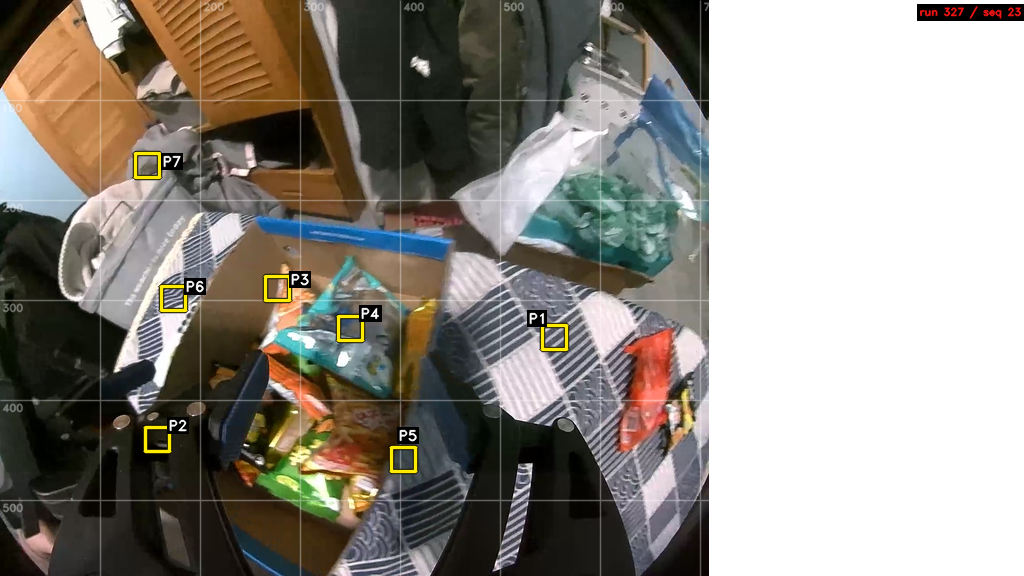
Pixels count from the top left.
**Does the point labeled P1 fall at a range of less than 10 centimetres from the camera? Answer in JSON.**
{"result": false}

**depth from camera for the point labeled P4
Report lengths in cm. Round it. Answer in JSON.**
{"result_cm": 21}

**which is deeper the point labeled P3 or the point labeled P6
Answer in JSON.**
{"result": "point labeled P6"}

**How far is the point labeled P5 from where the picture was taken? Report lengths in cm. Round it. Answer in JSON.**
{"result_cm": 23}

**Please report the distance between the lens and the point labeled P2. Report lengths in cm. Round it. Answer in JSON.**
{"result_cm": 6}

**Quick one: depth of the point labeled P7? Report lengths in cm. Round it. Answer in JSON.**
{"result_cm": 59}

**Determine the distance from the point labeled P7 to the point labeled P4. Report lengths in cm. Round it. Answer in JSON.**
{"result_cm": 79}

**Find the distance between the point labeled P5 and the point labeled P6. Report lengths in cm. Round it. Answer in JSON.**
{"result_cm": 46}

